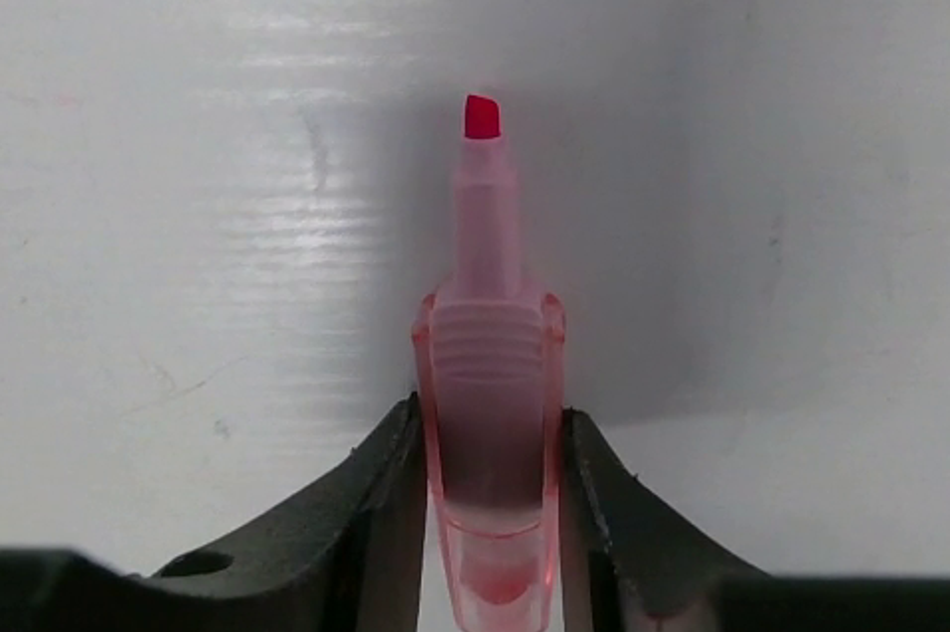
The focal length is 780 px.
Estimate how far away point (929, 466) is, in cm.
16.7
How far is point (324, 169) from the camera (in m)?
0.130
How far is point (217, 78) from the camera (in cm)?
12.1
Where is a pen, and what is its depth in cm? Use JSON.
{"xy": [489, 326], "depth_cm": 12.9}
